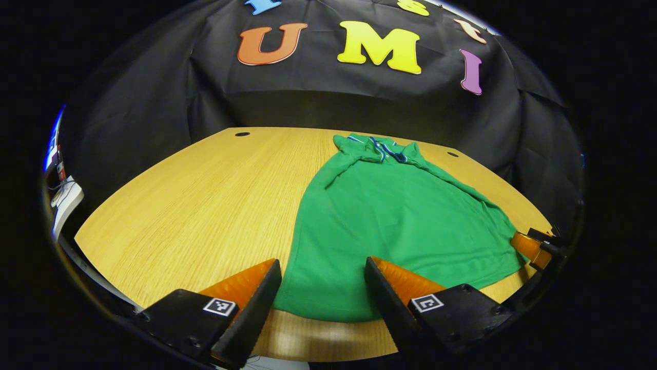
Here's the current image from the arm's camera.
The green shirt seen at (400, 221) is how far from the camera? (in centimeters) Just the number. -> 18.4
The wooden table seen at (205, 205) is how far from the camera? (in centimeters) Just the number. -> 17.8
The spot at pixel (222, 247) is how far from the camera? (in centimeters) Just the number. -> 13.3
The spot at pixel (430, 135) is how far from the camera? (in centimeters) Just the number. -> 61.8
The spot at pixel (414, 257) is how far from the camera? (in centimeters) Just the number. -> 13.9
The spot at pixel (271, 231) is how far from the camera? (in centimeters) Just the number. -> 16.4
